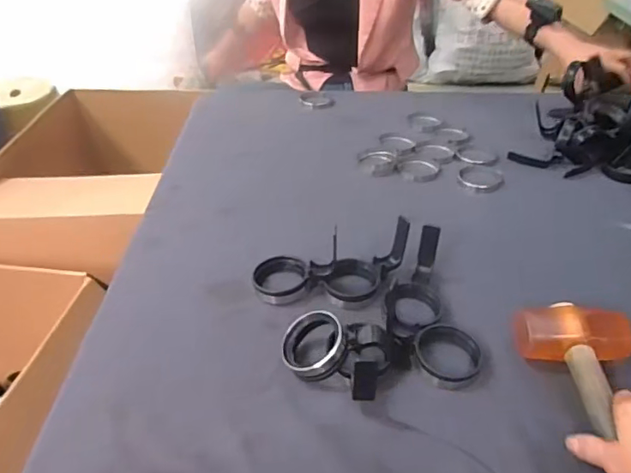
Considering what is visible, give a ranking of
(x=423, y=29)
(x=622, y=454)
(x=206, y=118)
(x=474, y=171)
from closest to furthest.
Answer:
(x=622, y=454)
(x=474, y=171)
(x=206, y=118)
(x=423, y=29)

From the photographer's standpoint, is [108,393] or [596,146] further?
[596,146]

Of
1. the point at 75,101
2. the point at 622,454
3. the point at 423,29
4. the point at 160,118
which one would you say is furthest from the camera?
the point at 423,29

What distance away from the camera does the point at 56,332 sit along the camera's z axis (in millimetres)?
745

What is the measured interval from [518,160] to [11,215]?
962 mm

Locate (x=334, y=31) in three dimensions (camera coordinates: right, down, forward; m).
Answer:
(0.046, -0.490, 1.233)

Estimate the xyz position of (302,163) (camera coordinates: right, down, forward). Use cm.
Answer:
(-2.3, -12.7, 89.7)

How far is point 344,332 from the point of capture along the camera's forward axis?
21.35 inches

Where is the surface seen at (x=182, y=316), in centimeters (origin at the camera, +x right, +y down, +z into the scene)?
(-15.4, 9.3, 59.7)

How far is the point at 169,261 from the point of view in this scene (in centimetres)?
67.5

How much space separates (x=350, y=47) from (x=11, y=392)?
0.969 metres

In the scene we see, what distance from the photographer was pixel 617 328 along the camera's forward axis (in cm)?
53.6

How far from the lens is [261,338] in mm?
582

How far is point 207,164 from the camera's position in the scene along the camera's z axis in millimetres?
876

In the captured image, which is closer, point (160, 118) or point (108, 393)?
point (108, 393)

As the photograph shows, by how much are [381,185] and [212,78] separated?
3.033 ft

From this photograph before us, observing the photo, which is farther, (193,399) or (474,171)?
(474,171)

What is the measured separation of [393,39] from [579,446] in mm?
981

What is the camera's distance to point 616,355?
0.532m

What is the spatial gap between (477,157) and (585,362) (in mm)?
468

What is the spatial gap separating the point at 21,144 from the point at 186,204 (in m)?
0.816

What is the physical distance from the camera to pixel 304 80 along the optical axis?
51.90 inches

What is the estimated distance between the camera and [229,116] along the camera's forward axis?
1023 millimetres
